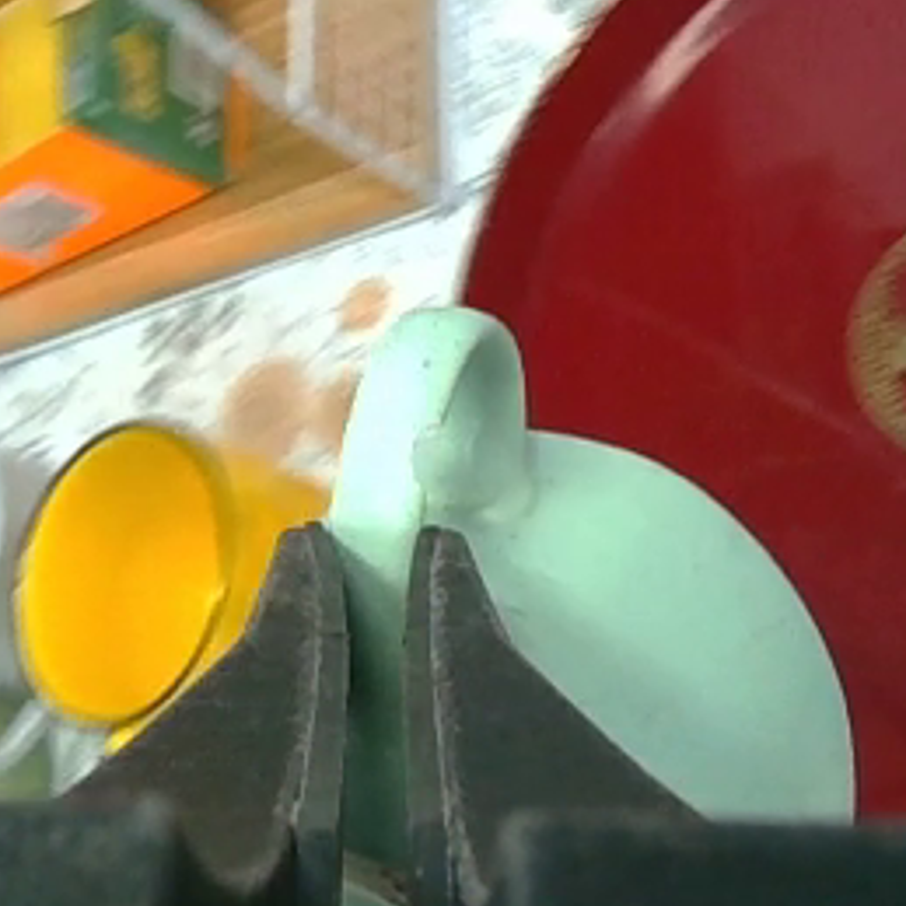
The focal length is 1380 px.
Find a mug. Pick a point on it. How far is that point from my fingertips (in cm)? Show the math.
Where the fingertips would meet: pixel (387, 556), depth ≈ 14.9 cm
Mug: pixel (155, 536), depth ≈ 44.1 cm
Forward = object depth - fingertip depth = 44.1 - 14.9 = 29.2 cm
Right of the fingertips ≈ -7.7 cm
Down from the fingertips ≈ 3.1 cm
Total distance = sqrt(forward^2 + right^2 + down^2) = sqrt(29.2^2 + (-7.7)^2 + 3.1^2) = 30.4 cm
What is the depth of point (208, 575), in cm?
45.7
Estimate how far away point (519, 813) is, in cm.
7.2
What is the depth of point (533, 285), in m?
0.43
